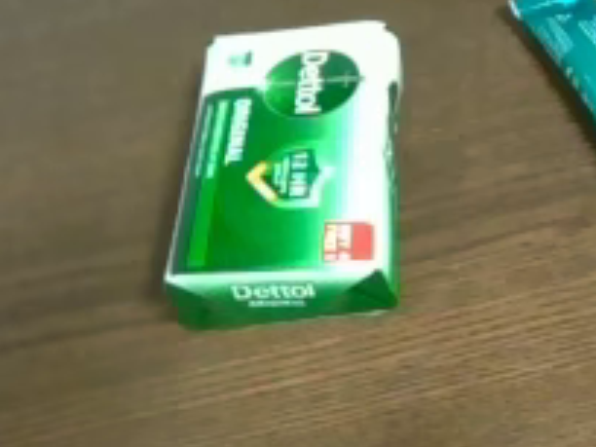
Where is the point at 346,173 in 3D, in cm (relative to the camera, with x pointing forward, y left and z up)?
(24.9, -1.3, 1.3)

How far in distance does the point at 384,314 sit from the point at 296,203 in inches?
1.48

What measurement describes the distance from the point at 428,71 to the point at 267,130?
0.07m

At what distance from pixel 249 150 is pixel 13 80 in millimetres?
121

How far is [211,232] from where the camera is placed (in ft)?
0.81

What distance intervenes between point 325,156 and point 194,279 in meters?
0.05

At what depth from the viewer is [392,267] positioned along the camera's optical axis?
243 mm

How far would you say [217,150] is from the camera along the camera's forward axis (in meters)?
0.26

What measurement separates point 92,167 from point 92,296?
0.162 ft

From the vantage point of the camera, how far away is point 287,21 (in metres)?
0.33

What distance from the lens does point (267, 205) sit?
24.9cm

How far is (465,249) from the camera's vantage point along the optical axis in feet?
0.85

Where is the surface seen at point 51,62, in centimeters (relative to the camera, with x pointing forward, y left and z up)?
(34.6, 8.3, 5.5)

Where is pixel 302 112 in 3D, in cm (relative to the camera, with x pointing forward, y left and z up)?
(26.5, -0.2, 3.0)

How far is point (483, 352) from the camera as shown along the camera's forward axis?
0.24 m

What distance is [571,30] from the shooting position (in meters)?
0.28

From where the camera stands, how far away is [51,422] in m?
0.26
